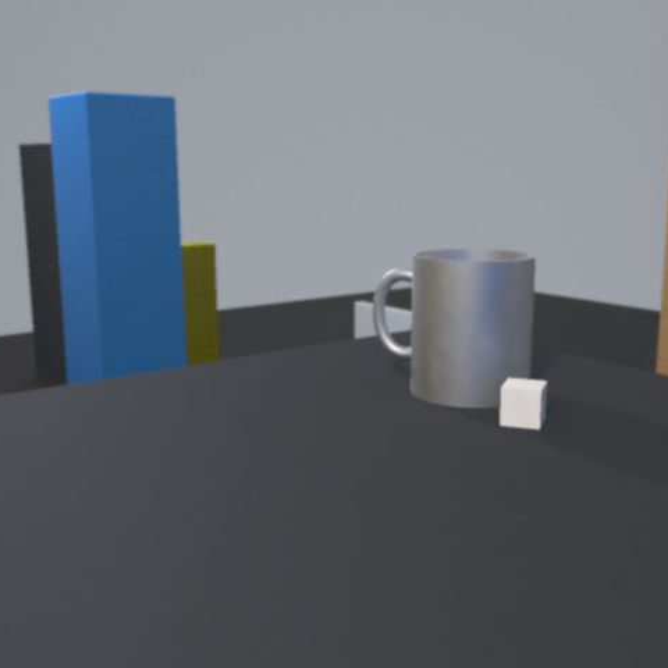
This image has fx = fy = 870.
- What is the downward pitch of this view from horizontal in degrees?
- 11°
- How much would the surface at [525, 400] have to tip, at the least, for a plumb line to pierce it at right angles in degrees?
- 90°
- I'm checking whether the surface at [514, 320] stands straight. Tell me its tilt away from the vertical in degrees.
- 0°
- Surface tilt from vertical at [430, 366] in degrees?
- 0°
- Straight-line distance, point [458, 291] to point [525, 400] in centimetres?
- 9.1 centimetres
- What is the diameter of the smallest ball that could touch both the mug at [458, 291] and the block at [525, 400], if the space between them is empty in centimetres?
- 2.0 centimetres
